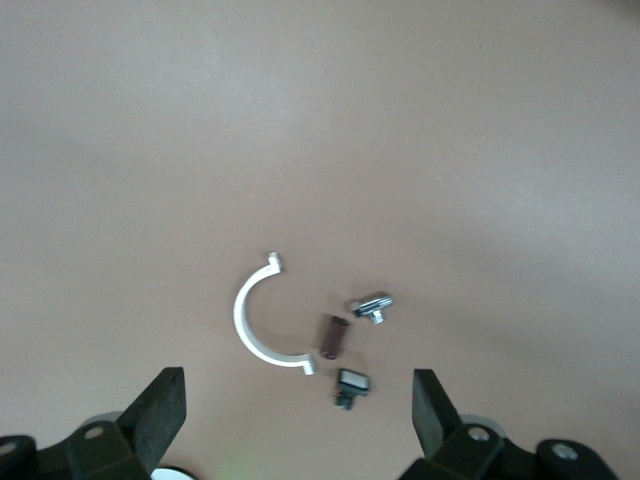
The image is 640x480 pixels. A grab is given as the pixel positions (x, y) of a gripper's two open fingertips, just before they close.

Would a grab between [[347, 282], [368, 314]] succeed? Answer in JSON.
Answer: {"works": false, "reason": "finger_hits_object"}

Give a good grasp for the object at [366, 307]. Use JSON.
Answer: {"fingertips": [[366, 292], [379, 324]]}

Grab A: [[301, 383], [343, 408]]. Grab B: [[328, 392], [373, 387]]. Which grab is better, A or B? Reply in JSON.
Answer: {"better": "B", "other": "slips"}

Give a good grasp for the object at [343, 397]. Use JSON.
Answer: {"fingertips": [[330, 381], [370, 393]]}

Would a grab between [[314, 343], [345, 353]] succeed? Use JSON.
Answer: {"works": true}

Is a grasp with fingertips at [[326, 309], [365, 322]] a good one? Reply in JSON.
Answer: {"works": false, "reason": "slips"}

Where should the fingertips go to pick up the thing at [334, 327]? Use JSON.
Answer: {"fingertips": [[319, 332], [347, 341]]}

